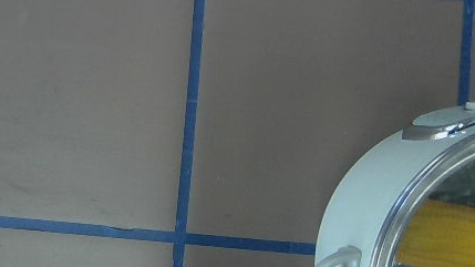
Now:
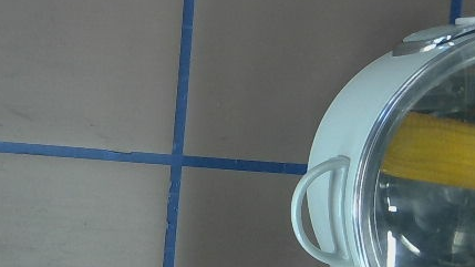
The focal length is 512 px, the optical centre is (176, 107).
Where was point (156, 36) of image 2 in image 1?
[160, 109]
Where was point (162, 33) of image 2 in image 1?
[166, 107]
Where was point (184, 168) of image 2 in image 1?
[187, 247]
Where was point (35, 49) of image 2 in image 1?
[37, 121]
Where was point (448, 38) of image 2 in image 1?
[461, 126]
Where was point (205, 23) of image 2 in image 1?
[210, 97]
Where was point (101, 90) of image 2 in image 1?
[103, 164]
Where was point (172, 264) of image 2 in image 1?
out of view
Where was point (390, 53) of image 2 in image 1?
[399, 134]
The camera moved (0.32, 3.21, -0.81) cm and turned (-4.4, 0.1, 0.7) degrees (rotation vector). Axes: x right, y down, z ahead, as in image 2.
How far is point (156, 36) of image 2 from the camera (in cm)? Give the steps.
Match in image 1: (160, 109)
Lens distortion: small
Without the rotation = (160, 109) rotated by (4.4, -0.1, -0.7) degrees = (159, 70)
Disparity in y = 70 - 36 = 34 px
Pixels from centre = 70 - 107 = -37 px
Depth = (focal length * move down - pixels from centre * move ahead) / disparity = (512 * 3.21 - (-37) * (-0.81)) / 34 = (1643.52 - 29.97) / 34 = 1613.55 / 34 = 47.5 cm
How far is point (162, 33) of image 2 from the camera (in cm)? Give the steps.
Match in image 1: (166, 107)
Lens distortion: small
Without the rotation = (166, 107) rotated by (4.4, -0.1, -0.7) degrees = (165, 68)
Disparity in y = 68 - 33 = 35 px
Pixels from centre = 68 - 107 = -39 px
Depth = (focal length * move down - pixels from centre * move ahead) / disparity = (512 * 3.21 - (-39) * (-0.81)) / 35 = (1643.52 - 31.59) / 35 = 1611.93 / 35 = 46.1 cm
